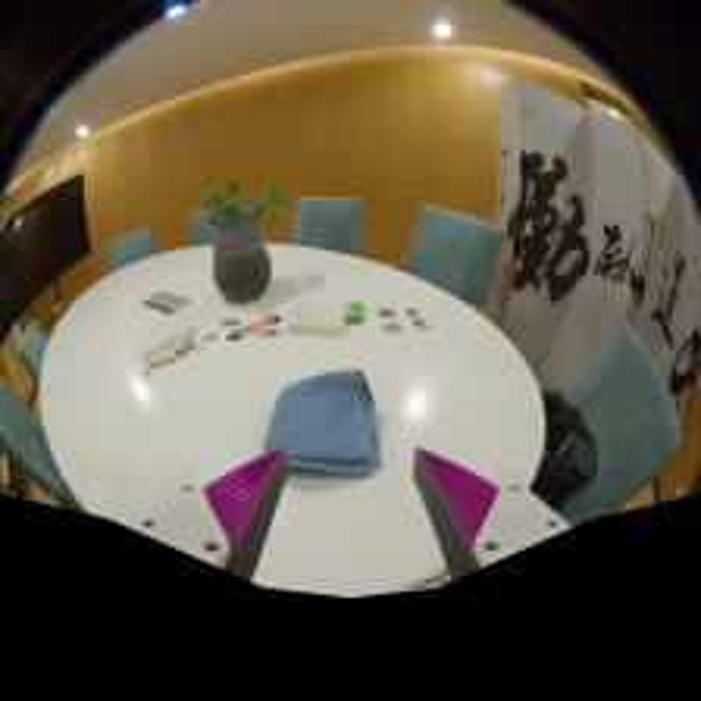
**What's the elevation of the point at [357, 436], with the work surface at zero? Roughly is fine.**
roughly 0.04 metres

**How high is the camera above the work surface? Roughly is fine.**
roughly 0.41 metres

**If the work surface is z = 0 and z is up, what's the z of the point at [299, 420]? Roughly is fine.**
roughly 0.05 metres

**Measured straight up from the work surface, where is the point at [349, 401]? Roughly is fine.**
roughly 0.05 metres

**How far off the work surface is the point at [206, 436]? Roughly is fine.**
roughly 0.00 metres

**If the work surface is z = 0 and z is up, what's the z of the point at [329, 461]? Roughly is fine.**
roughly 0.04 metres

